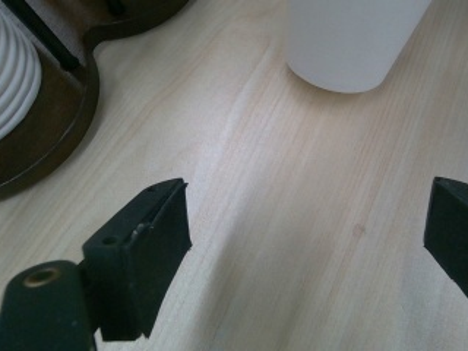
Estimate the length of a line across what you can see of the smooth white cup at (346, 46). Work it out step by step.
Real size: about 5.1 cm
Edge pixels: (287, 46), (402, 46)
Apparent size = 402 - 287 = 115 px
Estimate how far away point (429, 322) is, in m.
0.134
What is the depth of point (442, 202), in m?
0.087
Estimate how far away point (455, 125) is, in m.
0.165
